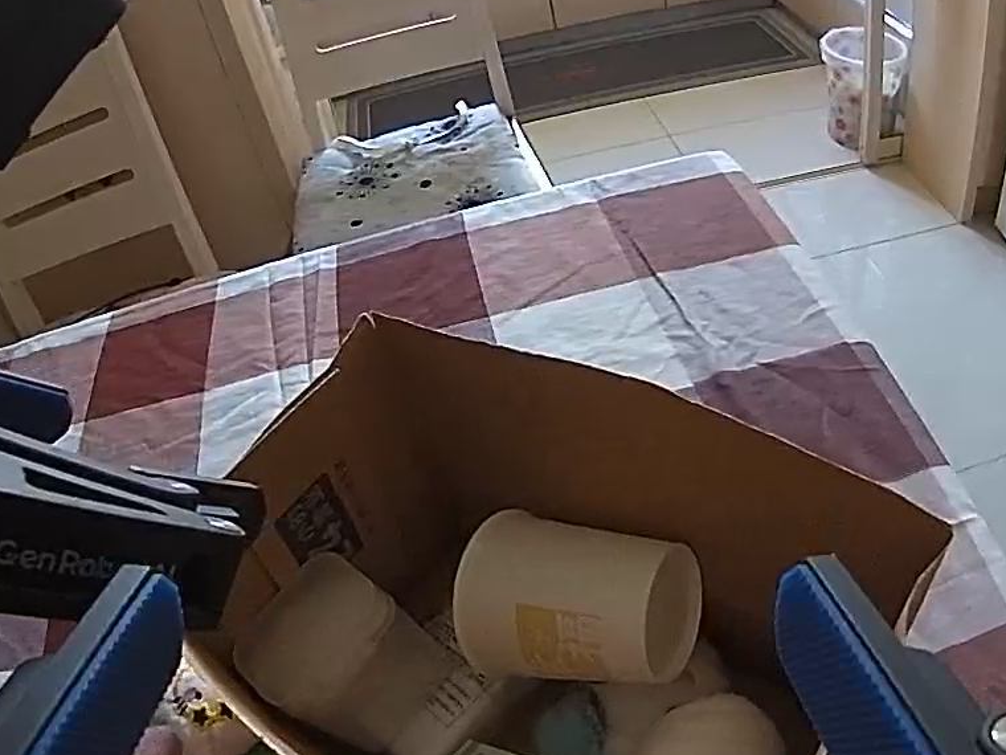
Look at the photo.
> How far does the white paper cup seen at (x=548, y=596) lie from the point of view of this shot?
1: 9.1 centimetres
2: 28.3 centimetres
3: 16.1 centimetres
2
> What's the biggest dimension of the white paper cup seen at (x=548, y=596)?
1: 27.4 centimetres
2: 16.1 centimetres
3: 9.4 centimetres
3
